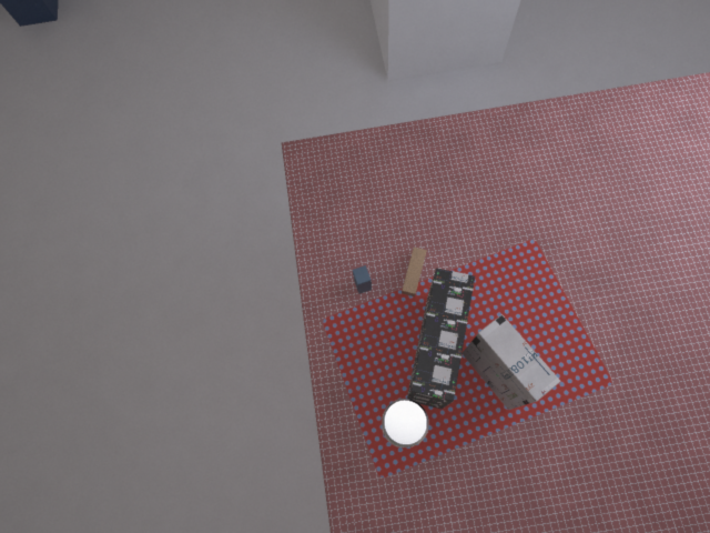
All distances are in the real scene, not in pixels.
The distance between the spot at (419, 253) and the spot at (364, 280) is 0.121 m.
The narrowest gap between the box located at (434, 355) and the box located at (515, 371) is 0.016 m.
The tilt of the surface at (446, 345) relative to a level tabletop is 0°.
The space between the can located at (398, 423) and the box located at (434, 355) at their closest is 0.007 m.
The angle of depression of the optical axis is 70°.
